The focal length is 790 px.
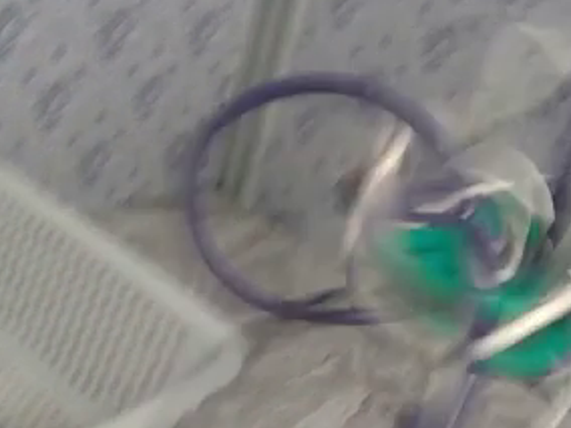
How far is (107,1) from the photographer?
715mm

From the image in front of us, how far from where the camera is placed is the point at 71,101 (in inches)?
28.86

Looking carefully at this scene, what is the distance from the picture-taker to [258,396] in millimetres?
579

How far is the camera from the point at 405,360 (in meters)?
0.681

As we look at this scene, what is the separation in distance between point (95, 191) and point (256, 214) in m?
0.175

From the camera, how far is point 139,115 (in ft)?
2.651

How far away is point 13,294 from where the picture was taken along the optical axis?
0.542 m

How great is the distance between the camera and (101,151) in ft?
2.588

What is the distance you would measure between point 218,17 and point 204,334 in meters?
0.463

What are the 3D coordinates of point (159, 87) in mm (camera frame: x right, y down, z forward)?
(-126, -125, 814)

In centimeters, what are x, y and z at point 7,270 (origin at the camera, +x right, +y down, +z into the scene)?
(-19.2, 3.9, 54.4)

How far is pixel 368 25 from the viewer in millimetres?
823

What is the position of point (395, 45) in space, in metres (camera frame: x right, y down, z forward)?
(0.109, -0.165, 0.808)

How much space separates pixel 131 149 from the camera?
2.692 ft

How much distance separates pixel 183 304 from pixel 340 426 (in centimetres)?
17.8

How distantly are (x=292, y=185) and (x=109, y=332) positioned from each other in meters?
0.448

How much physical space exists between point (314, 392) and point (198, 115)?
38.6cm

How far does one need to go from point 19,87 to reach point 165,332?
0.315 m
